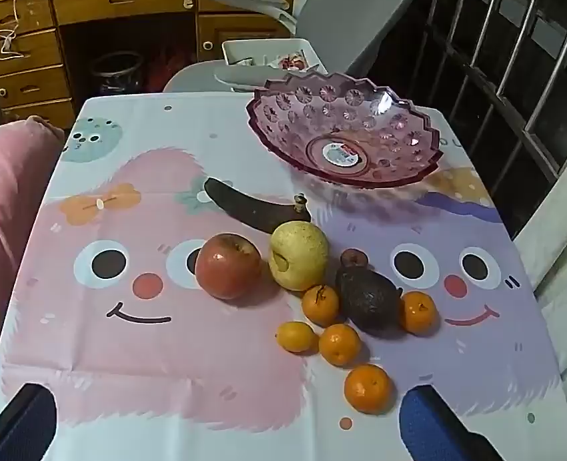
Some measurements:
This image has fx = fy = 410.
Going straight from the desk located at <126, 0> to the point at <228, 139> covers 94.5 centimeters.
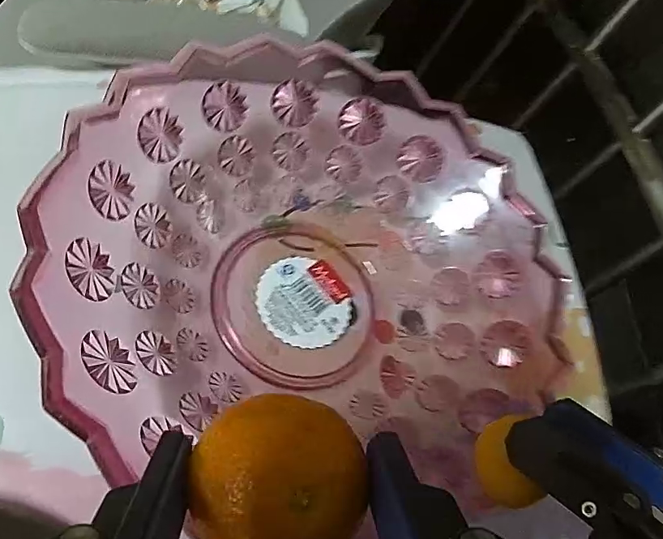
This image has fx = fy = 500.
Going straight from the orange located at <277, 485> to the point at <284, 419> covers 1.6 centimeters.
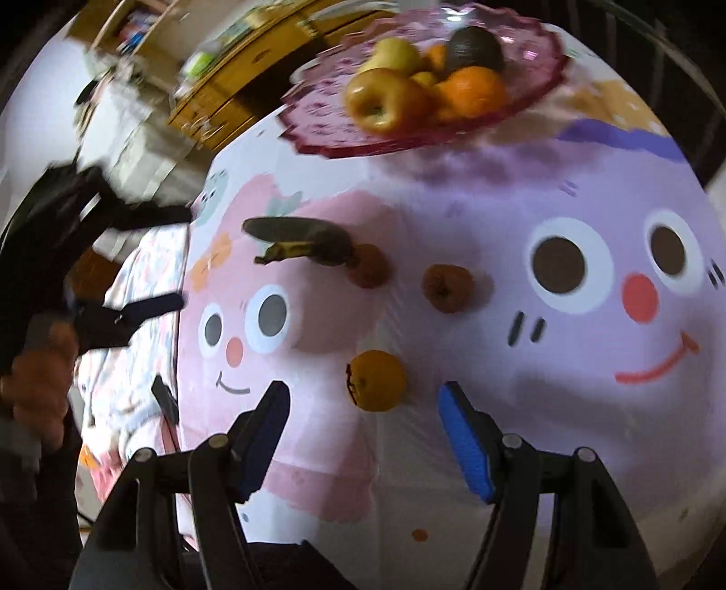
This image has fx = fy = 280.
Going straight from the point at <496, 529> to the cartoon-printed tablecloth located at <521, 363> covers 12.9 centimeters.
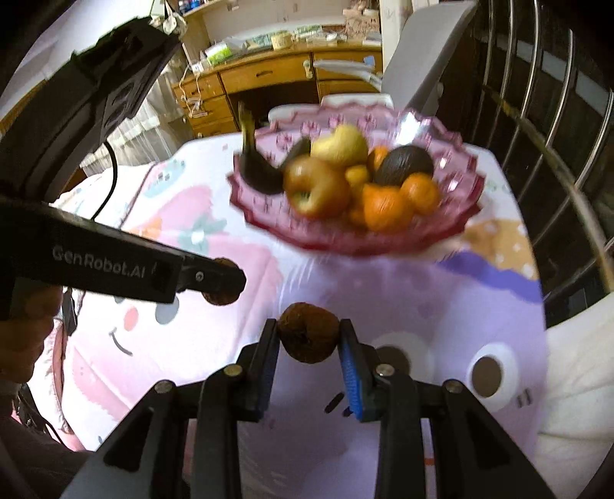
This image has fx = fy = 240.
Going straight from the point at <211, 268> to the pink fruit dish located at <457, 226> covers 17.3 centimeters.
